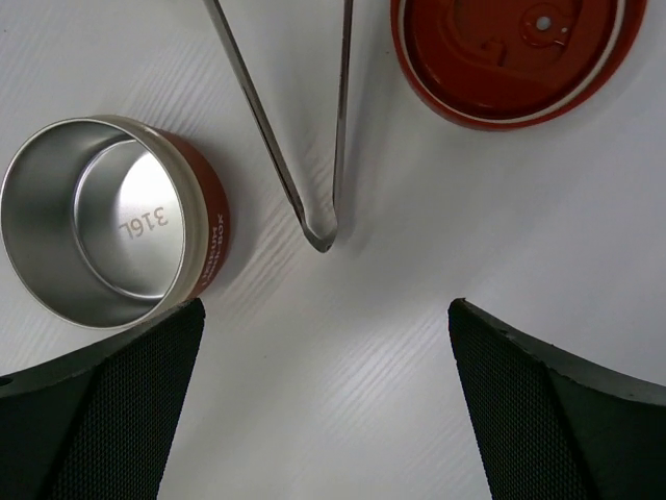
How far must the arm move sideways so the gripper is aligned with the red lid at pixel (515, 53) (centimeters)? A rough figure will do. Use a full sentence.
The side offset from the fingertips to the red lid at pixel (515, 53) works out to 10 cm right.
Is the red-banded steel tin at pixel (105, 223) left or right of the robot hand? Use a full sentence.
In the photo, the red-banded steel tin at pixel (105, 223) is found to the left of the gripper.
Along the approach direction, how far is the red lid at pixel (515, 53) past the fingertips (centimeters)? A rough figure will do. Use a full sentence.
To be level with the red lid at pixel (515, 53), the gripper must still advance 13 cm.
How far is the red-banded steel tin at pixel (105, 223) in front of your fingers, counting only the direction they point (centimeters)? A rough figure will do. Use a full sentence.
In the gripper's forward direction, the gap from the tips to the red-banded steel tin at pixel (105, 223) measures 10 cm.
